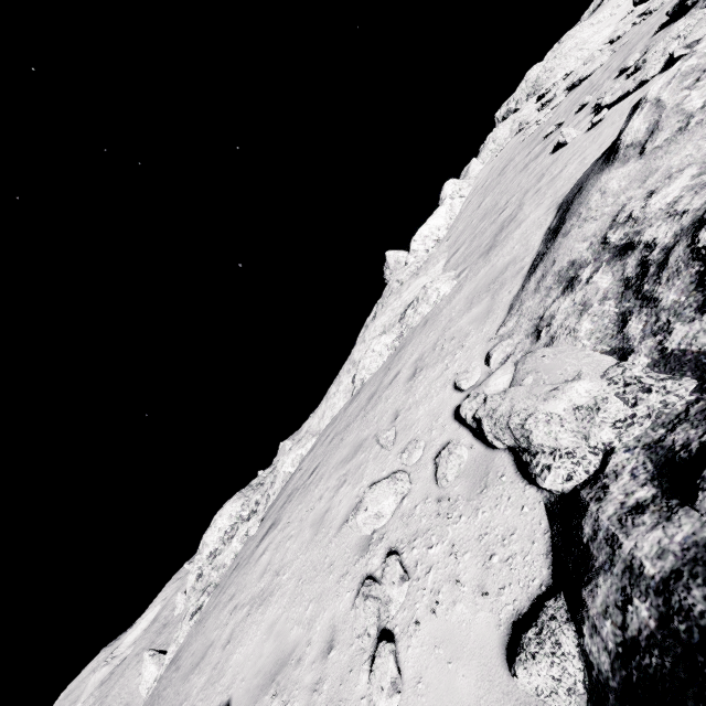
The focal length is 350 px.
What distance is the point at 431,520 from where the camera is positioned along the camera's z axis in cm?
485

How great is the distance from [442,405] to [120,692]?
254 ft

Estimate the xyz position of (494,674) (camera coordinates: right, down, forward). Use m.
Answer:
(1.23, 2.78, 3.05)

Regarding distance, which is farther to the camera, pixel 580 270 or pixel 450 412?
pixel 450 412

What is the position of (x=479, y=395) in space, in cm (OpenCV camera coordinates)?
(191, 64, 535)

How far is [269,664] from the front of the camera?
553 cm

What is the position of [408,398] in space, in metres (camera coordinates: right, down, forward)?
(1.26, 1.04, 8.00)

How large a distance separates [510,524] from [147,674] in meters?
28.1

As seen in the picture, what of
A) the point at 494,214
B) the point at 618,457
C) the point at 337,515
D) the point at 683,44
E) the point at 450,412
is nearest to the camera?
the point at 618,457

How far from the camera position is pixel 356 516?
562 cm

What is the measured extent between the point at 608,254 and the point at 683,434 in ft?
10.2

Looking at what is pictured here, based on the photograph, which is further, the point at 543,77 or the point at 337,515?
the point at 543,77

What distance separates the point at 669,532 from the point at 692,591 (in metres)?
0.40

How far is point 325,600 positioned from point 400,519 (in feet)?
5.65

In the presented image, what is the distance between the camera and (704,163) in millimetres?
4445

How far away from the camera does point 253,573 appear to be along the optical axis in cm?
884

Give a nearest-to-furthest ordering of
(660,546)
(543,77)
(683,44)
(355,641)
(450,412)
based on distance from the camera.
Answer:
(660,546)
(355,641)
(450,412)
(683,44)
(543,77)

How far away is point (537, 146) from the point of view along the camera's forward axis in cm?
1691

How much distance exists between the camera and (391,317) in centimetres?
1495

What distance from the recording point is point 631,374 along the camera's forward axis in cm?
355

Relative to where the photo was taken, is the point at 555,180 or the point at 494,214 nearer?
the point at 555,180

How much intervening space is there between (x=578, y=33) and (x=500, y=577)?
85.1 m

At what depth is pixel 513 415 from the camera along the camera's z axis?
4207 mm
